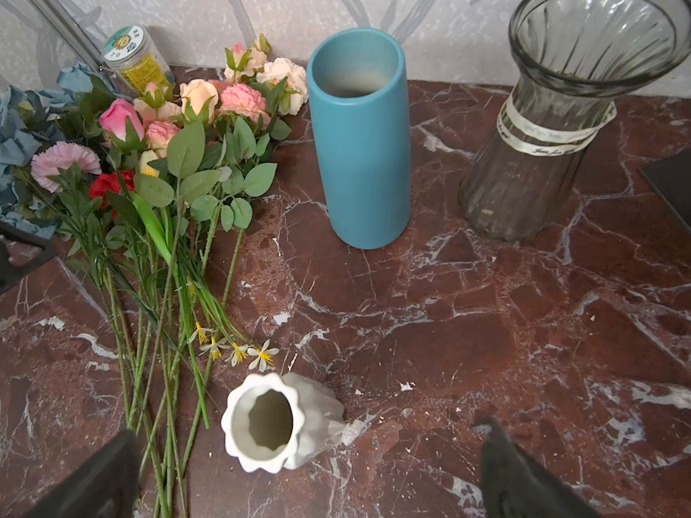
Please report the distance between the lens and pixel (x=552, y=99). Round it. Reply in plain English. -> The depth is 0.25 m.
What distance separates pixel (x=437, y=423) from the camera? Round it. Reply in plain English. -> 0.36 m or so.
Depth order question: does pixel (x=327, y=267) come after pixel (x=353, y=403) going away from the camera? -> Yes.
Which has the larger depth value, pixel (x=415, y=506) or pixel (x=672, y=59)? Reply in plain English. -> I think pixel (x=415, y=506).
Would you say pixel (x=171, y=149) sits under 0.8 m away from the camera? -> Yes.
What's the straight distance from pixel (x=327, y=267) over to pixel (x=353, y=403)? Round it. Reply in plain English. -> Around 0.15 m, point to point.
